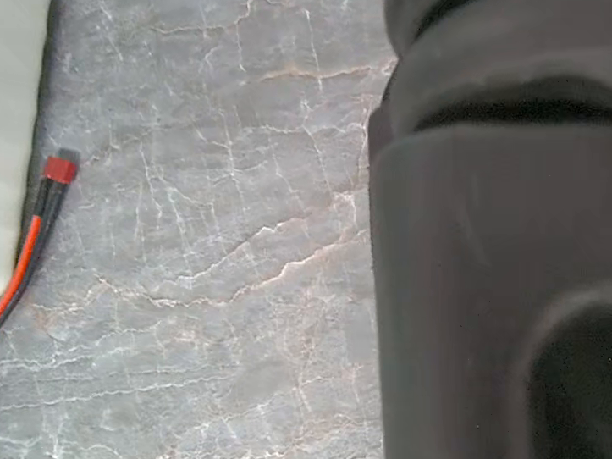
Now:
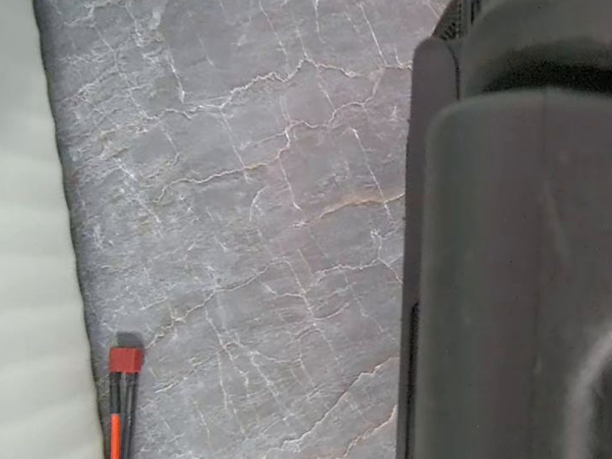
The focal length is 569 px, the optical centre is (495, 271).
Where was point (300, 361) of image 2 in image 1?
[211, 204]
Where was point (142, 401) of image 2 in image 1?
[64, 213]
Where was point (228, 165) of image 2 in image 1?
[192, 22]
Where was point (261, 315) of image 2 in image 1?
[187, 157]
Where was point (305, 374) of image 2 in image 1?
[213, 218]
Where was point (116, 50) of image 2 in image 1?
out of view
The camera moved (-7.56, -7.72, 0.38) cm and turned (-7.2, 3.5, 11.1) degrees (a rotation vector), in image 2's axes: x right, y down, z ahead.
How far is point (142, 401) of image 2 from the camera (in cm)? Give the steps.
Match in image 1: (64, 213)
Lens distortion: small, but non-square pixels can throw off triangulation
Estimated depth ≈ 27.4 cm
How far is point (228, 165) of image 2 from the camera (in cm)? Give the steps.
Match in image 1: (192, 22)
Lens distortion: small, but non-square pixels can throw off triangulation
Estimated depth ≈ 27.1 cm
